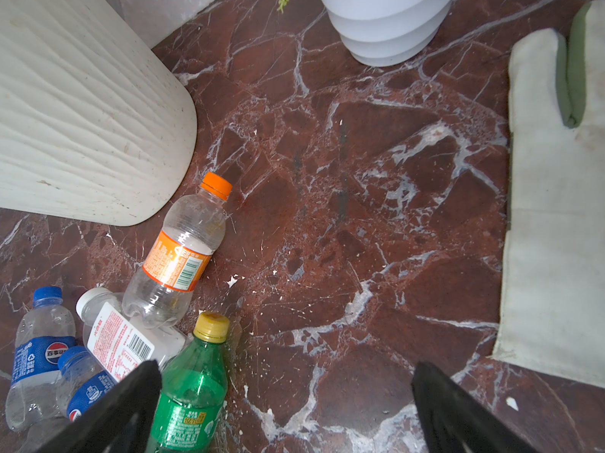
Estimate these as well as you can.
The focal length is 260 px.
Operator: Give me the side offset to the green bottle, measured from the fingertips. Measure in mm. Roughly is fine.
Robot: Left by 73 millimeters
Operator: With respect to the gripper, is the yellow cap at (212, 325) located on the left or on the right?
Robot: Left
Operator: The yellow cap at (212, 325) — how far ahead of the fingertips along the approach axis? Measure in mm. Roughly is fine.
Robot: 108 millimeters
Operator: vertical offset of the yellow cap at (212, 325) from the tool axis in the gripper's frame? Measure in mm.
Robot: Down by 91 millimeters
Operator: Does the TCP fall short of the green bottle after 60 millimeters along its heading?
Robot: Yes
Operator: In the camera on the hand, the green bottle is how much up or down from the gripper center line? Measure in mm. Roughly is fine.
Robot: Down by 120 millimeters
